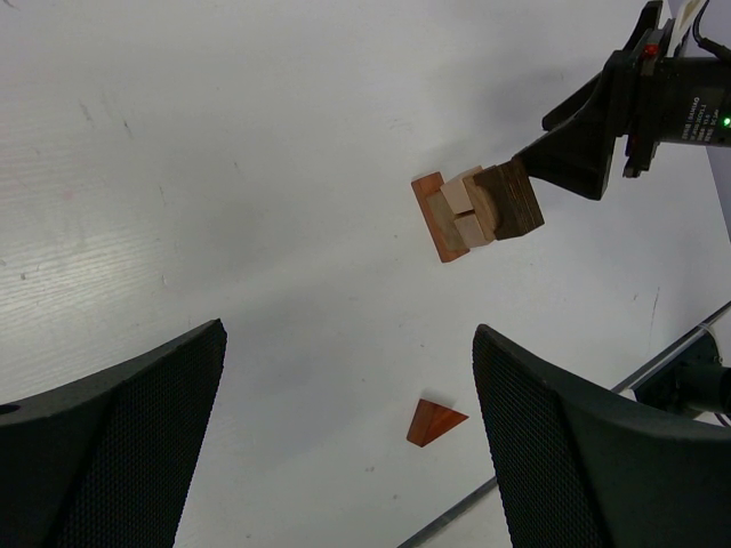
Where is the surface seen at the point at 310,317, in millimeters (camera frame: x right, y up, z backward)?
(-48, -37, -400)

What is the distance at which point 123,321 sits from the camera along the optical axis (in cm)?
33.5

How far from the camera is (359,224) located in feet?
1.399

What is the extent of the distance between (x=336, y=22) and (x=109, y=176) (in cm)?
25.5

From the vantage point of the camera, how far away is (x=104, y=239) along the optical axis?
0.332 metres

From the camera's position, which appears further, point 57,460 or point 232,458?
point 232,458

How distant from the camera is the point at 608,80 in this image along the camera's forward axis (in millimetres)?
281

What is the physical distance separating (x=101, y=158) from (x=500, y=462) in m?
0.349

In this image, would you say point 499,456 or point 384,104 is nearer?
point 499,456

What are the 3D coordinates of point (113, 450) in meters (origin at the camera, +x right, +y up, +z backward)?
(-0.049, -0.034, -0.086)

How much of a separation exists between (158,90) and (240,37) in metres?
0.088

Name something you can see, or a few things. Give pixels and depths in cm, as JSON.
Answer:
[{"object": "wood block tower", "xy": [474, 210], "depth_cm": 39.3}]

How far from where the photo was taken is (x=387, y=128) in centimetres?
44.7

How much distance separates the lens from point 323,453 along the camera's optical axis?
398 millimetres

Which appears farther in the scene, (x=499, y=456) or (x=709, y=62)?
(x=709, y=62)

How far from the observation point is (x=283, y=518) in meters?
0.379

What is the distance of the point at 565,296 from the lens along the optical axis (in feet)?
1.785

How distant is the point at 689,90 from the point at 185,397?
339 mm
